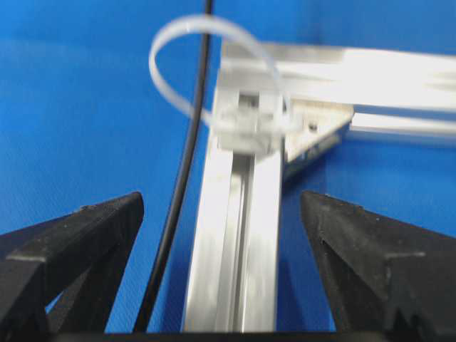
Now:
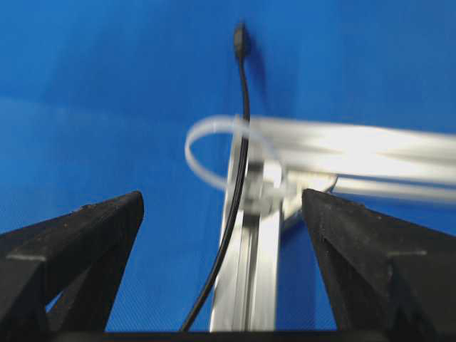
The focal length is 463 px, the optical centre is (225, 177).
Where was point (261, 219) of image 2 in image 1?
[257, 160]
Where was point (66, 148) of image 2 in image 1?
[15, 83]
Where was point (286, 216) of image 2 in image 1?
[289, 159]
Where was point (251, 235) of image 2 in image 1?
[244, 183]
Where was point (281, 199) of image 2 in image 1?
[282, 136]
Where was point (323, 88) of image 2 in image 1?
[335, 12]
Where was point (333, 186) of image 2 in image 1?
[349, 123]
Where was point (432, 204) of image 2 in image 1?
out of view
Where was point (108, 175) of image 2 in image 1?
[67, 115]
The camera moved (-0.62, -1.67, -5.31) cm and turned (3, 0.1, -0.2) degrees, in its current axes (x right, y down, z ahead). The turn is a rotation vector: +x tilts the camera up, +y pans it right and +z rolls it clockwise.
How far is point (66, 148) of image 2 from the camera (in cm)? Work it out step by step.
Match in image 1: (15, 83)
Lens distortion: small
Without the rotation = (15, 83) rotated by (-3, -0.1, 0.2) degrees = (16, 107)
Disparity in x = 16 - 66 = -50 px
Pixels from centre = 16 - 225 = -209 px
Depth = (focal length × move right - pixels from centre × move ahead) / disparity = (463 × (-0.62) - (-209) × (-5.31)) / (-50) = (-287.06 - 1109.79) / (-50) = -1396.85 / (-50) = 27.9 cm
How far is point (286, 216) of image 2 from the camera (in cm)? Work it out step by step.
Match in image 1: (289, 159)
Lens distortion: small
Without the rotation = (289, 159) rotated by (-3, -0.1, 0.2) degrees = (288, 183)
Disparity in y = 183 - 216 = -33 px
Pixels from centre = 183 - 177 = 6 px
Depth = (focal length × move down - pixels from centre × move ahead) / disparity = (463 × (-1.67) - 6 × (-5.31)) / (-33) = (-773.21 - (-31.86)) / (-33) = -741.35 / (-33) = 22.5 cm
